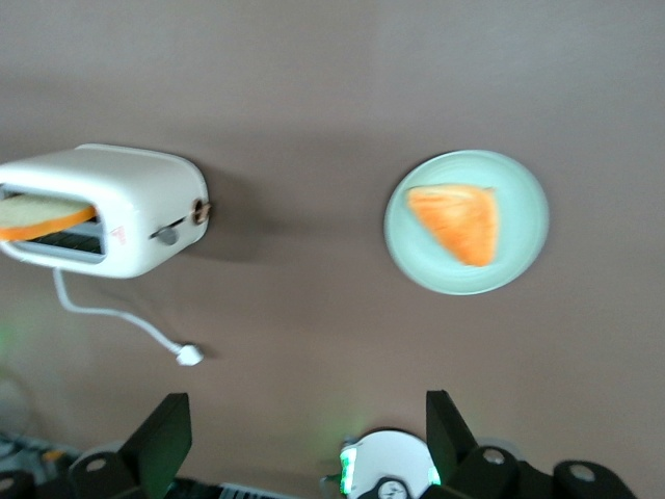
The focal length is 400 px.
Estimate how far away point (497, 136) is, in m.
0.497
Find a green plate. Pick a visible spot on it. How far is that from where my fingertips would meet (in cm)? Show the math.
Where the fingertips would meet: pixel (311, 387), depth ≈ 15.5 cm
Green plate: pixel (520, 250), depth ≈ 53.1 cm
Ahead = object depth - fingertip depth = 53.1 - 15.5 = 37.6 cm
Right of the fingertips ≈ 25.3 cm
Down from the fingertips ≈ -5.4 cm
Straight-line distance = √(ahead² + right² + down²) = √(37.6² + 25.3² + (-5.4)²) = 45.6 cm
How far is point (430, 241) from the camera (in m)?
0.550
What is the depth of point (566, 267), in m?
0.540
